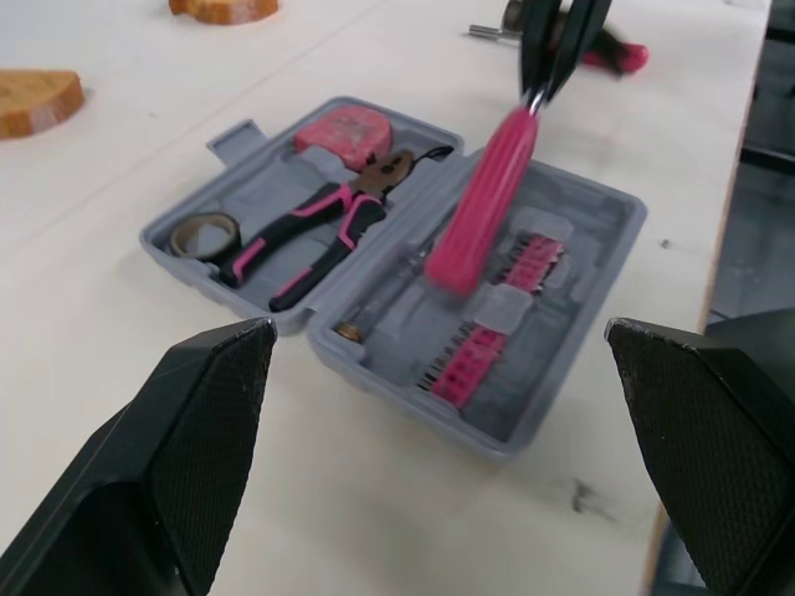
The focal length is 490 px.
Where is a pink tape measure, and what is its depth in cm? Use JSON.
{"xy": [334, 130], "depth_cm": 35.0}
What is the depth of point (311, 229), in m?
0.297
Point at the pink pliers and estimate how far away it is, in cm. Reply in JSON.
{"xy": [291, 227], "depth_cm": 29.4}
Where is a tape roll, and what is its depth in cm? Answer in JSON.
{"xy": [199, 232], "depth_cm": 29.9}
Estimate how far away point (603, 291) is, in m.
0.261
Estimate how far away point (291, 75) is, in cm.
44.4
